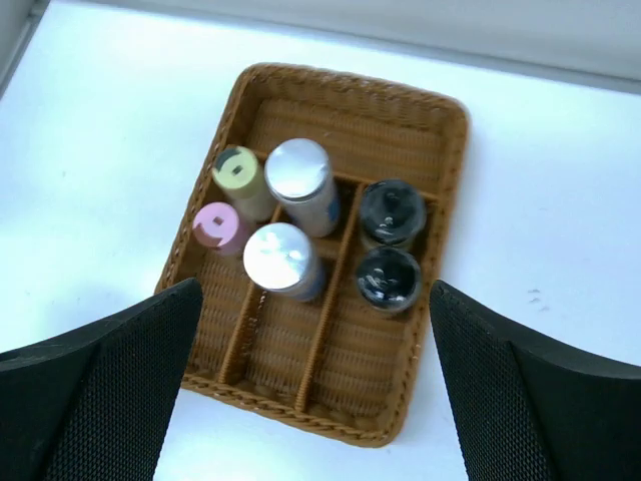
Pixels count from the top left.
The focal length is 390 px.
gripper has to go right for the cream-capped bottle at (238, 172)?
Nope

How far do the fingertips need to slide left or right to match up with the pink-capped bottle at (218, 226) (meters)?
left 0.11

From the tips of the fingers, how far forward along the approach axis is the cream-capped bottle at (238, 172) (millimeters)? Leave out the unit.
230

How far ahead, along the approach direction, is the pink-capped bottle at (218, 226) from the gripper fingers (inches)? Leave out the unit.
7

